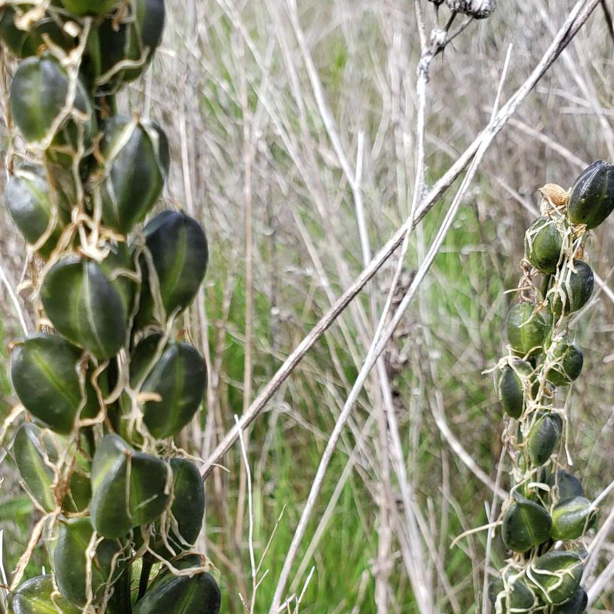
estimated 3D distance, the flowering stalk at (x=111, y=440) to the green seed pod at (x=131, y=170): 5cm
the green seed pod at (x=131, y=170) camera depth: 24cm
the flowering stalk at (x=111, y=440) depth (from camera): 25cm
straight-line distance pixel (x=128, y=498) to pixel (x=115, y=0): 8cm
pixel (x=115, y=0) depth value: 24cm
distance from camera to pixel (x=123, y=464): 25cm
viewer distance to pixel (x=128, y=498): 25cm
